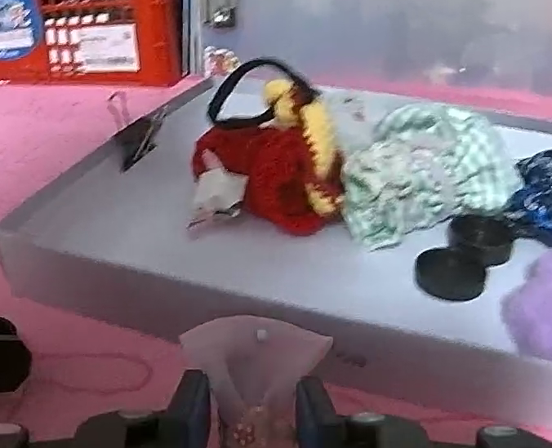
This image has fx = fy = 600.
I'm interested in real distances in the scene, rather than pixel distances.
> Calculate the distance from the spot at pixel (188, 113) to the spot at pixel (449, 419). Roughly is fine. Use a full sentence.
A string stretched from the spot at pixel (188, 113) to the spot at pixel (449, 419) would measure 27 centimeters.
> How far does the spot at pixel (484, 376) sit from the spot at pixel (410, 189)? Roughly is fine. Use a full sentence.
The spot at pixel (410, 189) and the spot at pixel (484, 376) sit about 11 centimeters from each other.
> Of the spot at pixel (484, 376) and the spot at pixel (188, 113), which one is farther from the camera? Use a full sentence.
Measured from the camera, the farther of the spot at pixel (188, 113) and the spot at pixel (484, 376) is the spot at pixel (188, 113).
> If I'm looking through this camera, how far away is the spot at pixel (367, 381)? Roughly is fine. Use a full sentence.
The scene depth at the spot at pixel (367, 381) is 21 centimeters.
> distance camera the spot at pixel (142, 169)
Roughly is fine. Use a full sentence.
The spot at pixel (142, 169) has a depth from the camera of 35 centimeters.
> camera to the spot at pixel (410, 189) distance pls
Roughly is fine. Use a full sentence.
In camera coordinates, the spot at pixel (410, 189) has a depth of 28 centimeters.
